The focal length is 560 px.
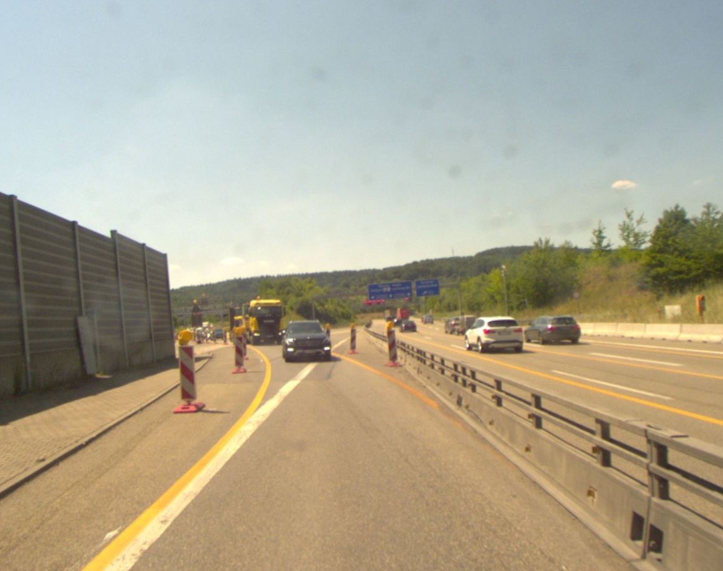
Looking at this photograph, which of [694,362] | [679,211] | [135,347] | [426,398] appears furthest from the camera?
[679,211]

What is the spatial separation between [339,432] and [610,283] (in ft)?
228

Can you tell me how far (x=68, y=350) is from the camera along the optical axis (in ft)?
57.2

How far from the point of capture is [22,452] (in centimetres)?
759

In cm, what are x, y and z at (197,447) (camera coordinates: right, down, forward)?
(-235, 230, 772)

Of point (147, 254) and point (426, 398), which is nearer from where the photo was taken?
point (426, 398)

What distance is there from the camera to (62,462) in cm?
690

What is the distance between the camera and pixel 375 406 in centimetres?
1104

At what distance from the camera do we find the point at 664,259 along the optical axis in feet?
195

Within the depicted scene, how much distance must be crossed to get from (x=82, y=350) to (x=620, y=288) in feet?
211

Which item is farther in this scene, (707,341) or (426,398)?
(707,341)

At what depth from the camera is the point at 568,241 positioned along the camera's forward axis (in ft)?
268

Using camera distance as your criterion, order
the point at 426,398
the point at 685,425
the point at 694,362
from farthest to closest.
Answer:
the point at 694,362 → the point at 426,398 → the point at 685,425

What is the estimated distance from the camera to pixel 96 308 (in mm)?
20321

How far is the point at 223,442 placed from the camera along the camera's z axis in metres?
8.04

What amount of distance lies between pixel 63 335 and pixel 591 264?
76.6 meters

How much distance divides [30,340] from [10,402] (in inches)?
88.7

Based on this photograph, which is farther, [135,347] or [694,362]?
[135,347]

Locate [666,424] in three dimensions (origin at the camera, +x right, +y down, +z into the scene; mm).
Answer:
(4536, 2109, 8602)

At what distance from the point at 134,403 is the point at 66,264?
8.12m

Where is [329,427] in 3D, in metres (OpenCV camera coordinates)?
(-0.55, 2.33, 8.99)

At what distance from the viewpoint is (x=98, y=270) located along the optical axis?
820 inches

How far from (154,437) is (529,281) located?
72441 mm
